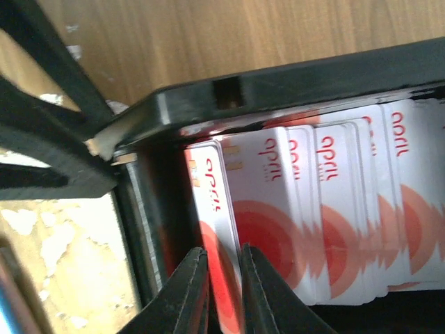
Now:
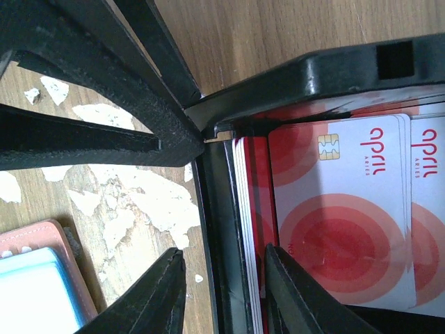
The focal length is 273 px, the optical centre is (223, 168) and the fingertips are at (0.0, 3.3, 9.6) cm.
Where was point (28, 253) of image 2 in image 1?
out of view
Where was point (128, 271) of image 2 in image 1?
[72, 287]
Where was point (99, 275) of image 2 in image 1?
[40, 294]
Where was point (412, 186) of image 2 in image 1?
[319, 189]
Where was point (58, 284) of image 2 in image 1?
out of view
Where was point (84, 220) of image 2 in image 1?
[21, 239]
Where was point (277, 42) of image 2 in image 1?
[199, 57]
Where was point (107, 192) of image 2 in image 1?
[43, 209]
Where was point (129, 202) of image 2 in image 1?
[67, 218]
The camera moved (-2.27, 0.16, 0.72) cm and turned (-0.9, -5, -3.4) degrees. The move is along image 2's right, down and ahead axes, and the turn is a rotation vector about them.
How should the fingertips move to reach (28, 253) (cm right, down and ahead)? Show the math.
Same point in image 1: out of view, so can't triangulate
Depth ≈ 14.6 cm
Right of the camera ≈ -10.6 cm
Down from the camera ≈ 4.6 cm
Offset = (right, down, depth) − fingertips = (-10.6, 4.6, 14.6) − (0.0, 3.3, 9.6) = (-10.6, 1.3, 5.0) cm
Is that point where the fingertips would close? no
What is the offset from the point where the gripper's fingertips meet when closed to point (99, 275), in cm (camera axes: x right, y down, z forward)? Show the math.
Same point in image 1: (40, 294)
Lens distortion: small
With the camera's turn undone = (40, 294) rotated by (0.9, 5, 3.4) degrees = (67, 273)
Disparity in x = 67 − 99 = -32 px
Pixels from centre = 67 − 223 = -156 px
Depth = (focal length × move right − pixels from centre × move ahead) ÷ disparity = (273 × (-2.27) − (-156) × 0.72) ÷ (-32) = (-619.71 − (-112.32)) ÷ (-32) = -507.39 ÷ (-32) = 15.9 cm
Right of the camera = (x − centre x) × depth ÷ focal length = (99 − 223) × 15.9 ÷ 273 = -7.2 cm
Down from the camera = (y − centre y) × depth ÷ focal length = (275 − 168) × 15.9 ÷ 273 = 6.2 cm
Offset = (right, down, depth) − fingertips = (-7.2, 6.2, 15.9) − (0.0, 3.3, 9.6) = (-7.2, 2.9, 6.3) cm
Is that point where the fingertips would close? no
